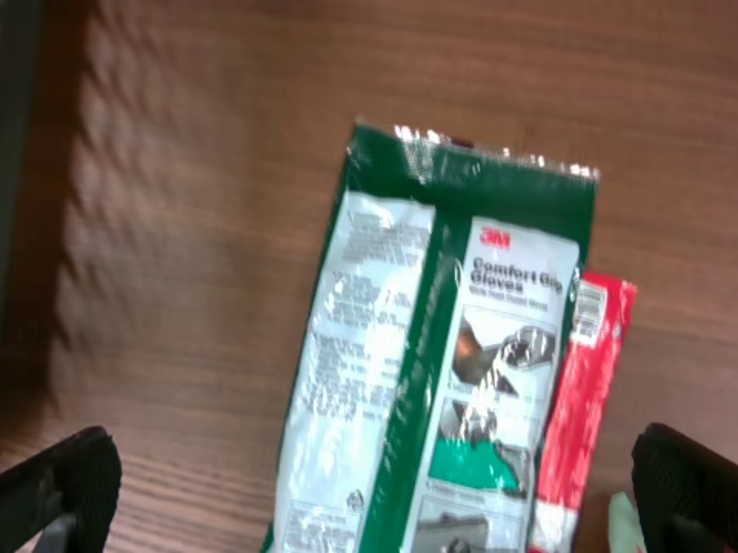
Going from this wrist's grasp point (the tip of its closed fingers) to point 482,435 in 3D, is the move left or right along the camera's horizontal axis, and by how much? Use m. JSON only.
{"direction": "right", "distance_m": 0.054}

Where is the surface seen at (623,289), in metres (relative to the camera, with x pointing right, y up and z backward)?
(0.139, -0.007, -0.269)

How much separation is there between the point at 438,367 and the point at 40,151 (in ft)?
0.823

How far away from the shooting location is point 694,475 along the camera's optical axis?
0.075 m

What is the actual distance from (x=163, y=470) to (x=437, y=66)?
0.269 metres

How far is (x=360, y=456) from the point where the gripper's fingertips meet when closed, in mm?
158

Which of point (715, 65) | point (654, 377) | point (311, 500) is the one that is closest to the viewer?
point (311, 500)

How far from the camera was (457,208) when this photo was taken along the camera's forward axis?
0.267 m

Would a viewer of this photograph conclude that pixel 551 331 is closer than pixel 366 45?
Yes

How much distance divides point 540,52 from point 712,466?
0.272 meters

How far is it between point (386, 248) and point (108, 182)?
0.160 m

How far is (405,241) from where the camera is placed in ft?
0.860

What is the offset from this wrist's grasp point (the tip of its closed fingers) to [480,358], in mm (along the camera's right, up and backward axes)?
(55, -7, -153)

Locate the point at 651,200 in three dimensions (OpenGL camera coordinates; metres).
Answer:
(0.160, 0.043, -0.278)

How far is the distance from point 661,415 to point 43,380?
0.331 metres

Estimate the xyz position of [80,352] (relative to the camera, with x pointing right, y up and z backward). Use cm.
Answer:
(-15.4, -4.1, -26.9)

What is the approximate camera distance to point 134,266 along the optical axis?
0.274 metres

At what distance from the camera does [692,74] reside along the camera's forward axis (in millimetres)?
287

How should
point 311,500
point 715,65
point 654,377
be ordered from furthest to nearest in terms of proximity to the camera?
point 715,65, point 654,377, point 311,500

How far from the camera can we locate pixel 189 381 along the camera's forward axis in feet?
0.875

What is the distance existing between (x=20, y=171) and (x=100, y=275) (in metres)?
0.077

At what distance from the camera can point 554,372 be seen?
25.1cm

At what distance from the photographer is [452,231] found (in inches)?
10.30

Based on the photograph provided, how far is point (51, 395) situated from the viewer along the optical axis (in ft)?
0.874

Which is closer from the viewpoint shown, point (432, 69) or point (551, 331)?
point (551, 331)

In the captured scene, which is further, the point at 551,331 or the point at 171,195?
the point at 171,195

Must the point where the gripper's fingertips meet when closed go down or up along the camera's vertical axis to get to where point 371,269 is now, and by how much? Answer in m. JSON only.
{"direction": "up", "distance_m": 0.038}
